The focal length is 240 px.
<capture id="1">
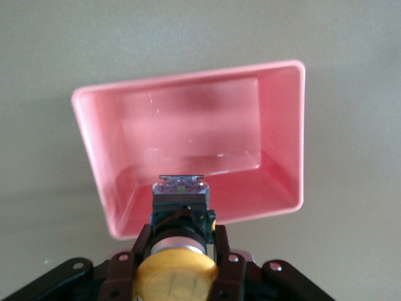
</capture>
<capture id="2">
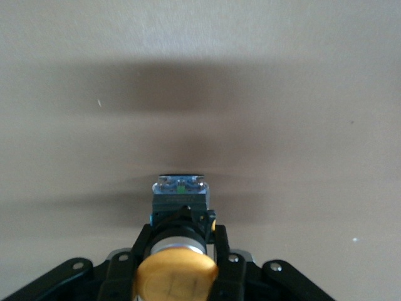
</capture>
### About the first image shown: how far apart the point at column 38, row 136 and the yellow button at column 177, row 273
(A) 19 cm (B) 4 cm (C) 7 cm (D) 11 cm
A

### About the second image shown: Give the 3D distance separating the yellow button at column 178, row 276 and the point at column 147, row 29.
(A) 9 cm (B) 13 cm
B

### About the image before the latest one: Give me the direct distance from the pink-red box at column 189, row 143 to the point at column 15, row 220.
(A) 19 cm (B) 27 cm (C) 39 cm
A

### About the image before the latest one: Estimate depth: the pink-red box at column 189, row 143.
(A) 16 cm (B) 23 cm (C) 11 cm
B

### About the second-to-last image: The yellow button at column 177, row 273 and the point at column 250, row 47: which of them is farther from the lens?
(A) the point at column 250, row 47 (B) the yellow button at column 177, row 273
A

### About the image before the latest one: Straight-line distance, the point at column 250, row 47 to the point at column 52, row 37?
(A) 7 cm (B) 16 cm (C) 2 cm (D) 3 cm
B

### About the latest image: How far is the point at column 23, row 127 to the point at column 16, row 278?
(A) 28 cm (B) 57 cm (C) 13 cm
C

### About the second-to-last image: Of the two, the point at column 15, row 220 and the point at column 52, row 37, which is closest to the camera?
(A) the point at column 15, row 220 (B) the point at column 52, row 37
B

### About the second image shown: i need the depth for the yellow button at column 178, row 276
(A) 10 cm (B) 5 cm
A

